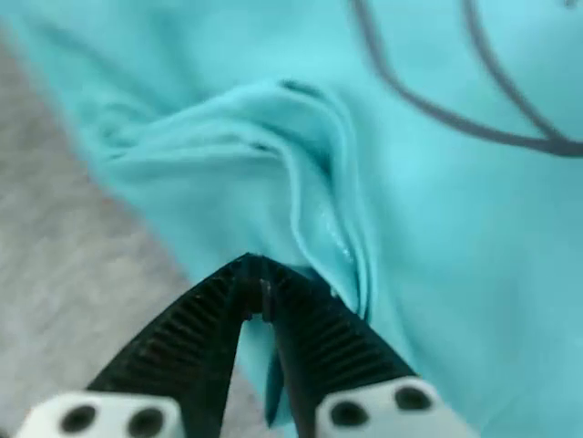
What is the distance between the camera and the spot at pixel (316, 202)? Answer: 4.7 in
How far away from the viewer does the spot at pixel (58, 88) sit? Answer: 4.2 in
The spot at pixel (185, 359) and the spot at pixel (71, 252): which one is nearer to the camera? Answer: the spot at pixel (185, 359)
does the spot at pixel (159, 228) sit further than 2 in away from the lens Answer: yes
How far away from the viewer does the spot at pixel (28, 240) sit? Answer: 5.3 in
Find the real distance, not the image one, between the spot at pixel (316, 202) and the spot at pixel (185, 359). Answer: 2.2 in
